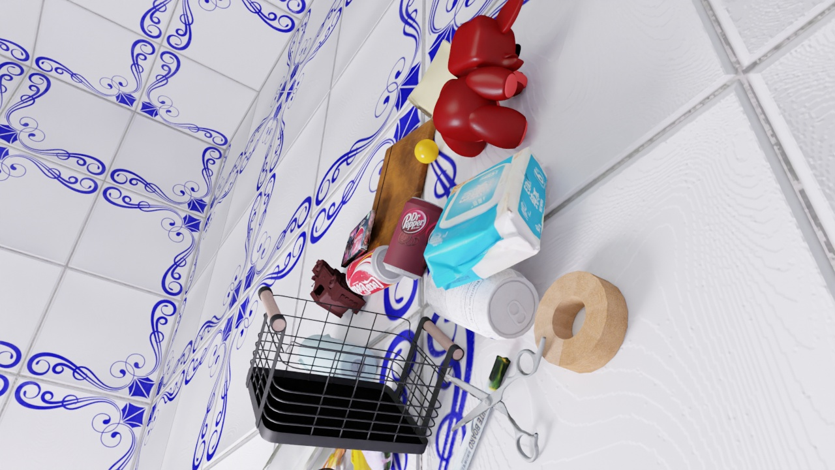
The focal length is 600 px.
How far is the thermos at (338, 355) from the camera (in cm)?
98.6
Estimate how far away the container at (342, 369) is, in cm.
73.9
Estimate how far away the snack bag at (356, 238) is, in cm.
110.7
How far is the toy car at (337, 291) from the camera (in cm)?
108.9
